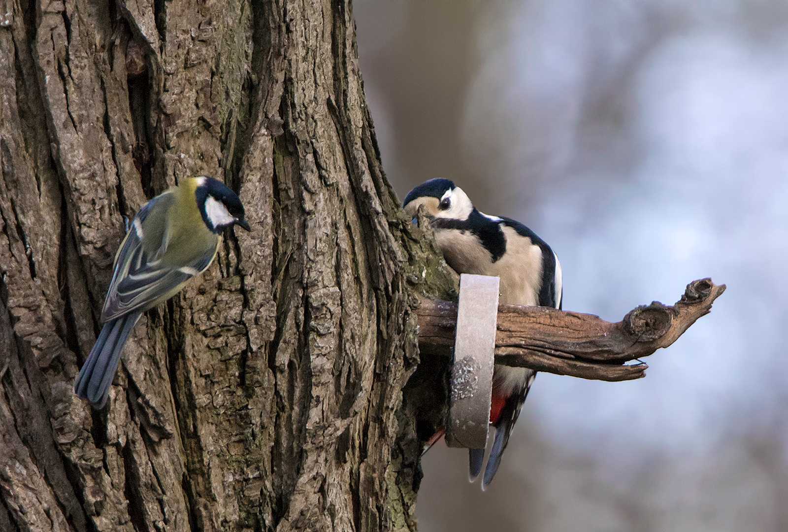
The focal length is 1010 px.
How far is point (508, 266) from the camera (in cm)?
76.9
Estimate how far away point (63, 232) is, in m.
0.57
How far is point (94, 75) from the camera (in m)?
0.58
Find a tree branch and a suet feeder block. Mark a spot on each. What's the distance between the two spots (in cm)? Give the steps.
Tree branch: at (575, 335), depth ≈ 64.1 cm
Suet feeder block: at (473, 362), depth ≈ 63.2 cm
Offset across the image ≈ 6.8 cm
Depth offset = 64.1 − 63.2 = 0.9 cm
Straight-line distance = √(offset across the image² + depth offset²) = √(6.8² + 0.9²) = 6.9 cm
